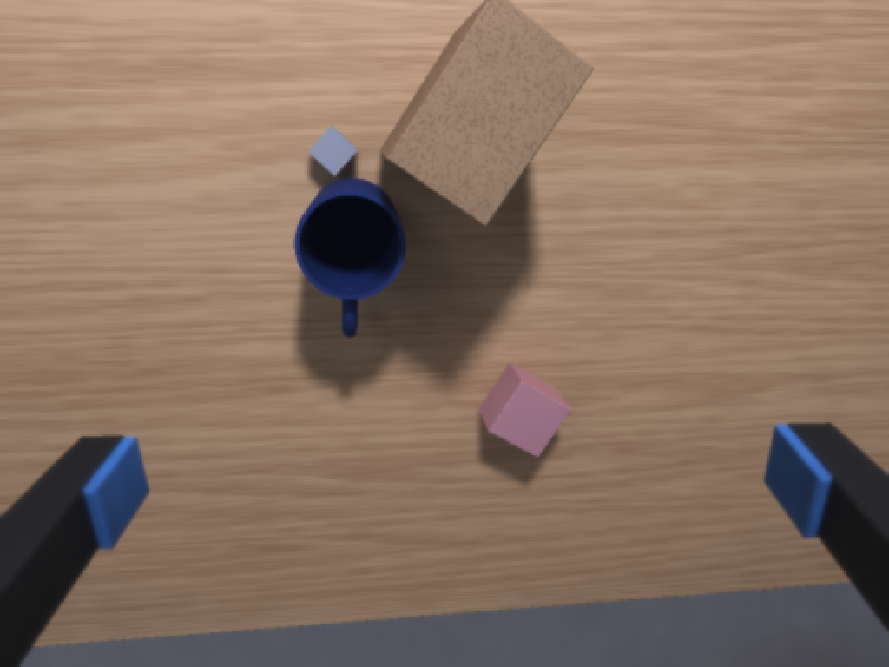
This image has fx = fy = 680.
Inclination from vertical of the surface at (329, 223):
90 degrees
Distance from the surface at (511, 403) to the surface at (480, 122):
23 cm
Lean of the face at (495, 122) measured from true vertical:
90 degrees
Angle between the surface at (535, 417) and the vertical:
90 degrees
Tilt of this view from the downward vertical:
18 degrees
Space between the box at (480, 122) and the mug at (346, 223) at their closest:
2 cm
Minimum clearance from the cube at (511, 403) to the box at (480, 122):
14 cm
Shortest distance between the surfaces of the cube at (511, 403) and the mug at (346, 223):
13 cm
